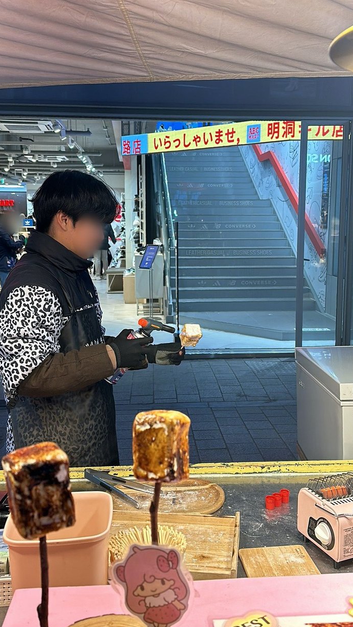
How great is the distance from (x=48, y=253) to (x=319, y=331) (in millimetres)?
5038

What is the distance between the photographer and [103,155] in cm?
2194

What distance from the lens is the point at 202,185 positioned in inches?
481

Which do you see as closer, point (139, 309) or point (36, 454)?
point (36, 454)

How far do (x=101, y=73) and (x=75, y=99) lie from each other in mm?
2141

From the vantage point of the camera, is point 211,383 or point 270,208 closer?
point 211,383

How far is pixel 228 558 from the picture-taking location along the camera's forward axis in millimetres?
1106

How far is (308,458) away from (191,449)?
5.64 ft

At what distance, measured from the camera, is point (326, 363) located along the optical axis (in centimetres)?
219

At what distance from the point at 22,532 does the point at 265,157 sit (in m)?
11.9

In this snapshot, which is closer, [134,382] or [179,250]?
[134,382]

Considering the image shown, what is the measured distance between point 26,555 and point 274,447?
332 centimetres

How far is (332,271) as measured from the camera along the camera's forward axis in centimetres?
596

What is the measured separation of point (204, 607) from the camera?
898 mm

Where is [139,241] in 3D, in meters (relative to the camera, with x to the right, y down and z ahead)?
(-0.84, -1.65, 11.95)

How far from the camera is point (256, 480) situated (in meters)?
1.52

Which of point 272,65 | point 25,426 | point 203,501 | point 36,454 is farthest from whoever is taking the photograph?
point 272,65

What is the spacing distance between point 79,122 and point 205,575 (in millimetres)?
16013

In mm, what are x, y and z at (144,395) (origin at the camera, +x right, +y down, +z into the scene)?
(-332, 850, 5438)

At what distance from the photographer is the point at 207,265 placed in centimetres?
1012

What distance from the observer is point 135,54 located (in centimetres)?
223

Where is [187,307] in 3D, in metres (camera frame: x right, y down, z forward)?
(0.19, -0.11, 9.29)

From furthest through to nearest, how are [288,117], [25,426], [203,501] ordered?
[288,117], [25,426], [203,501]
